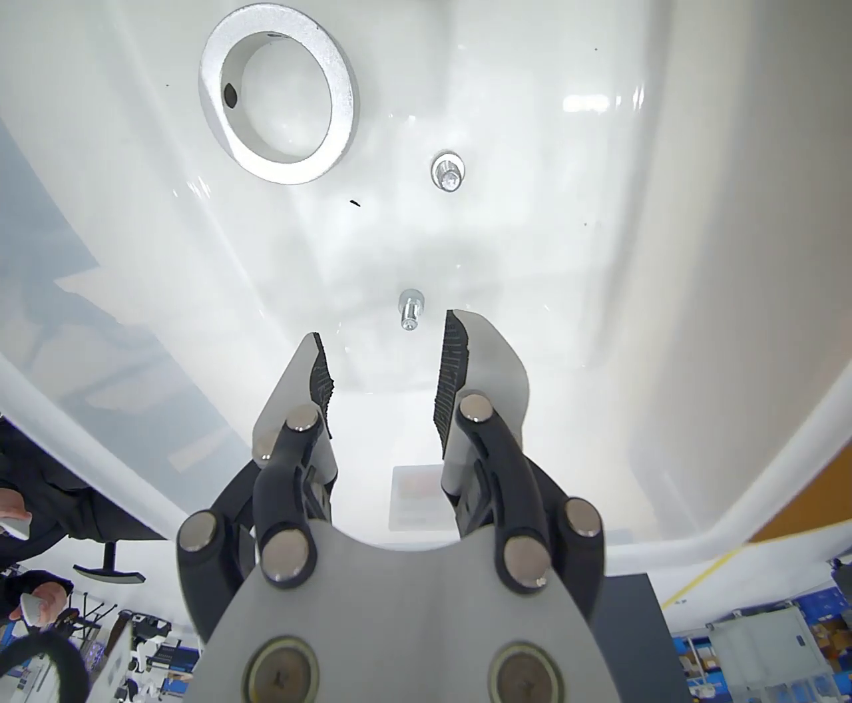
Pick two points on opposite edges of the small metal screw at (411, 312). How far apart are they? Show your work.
Physical size: about 2.0 cm
Edges: (411, 289), (411, 330)
Apparent size = 330 - 289 = 41 px
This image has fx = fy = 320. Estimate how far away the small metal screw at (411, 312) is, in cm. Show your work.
Depth = focal length * physical size / apparent size = 320 * 2.0 / 41 = 15.6 cm
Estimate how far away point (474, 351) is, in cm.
10.2
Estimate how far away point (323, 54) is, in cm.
9.2
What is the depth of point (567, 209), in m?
0.128
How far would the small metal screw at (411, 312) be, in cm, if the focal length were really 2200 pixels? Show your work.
Depth = focal length * physical size / apparent size = 2200 * 2.0 / 41 = 107.3 cm
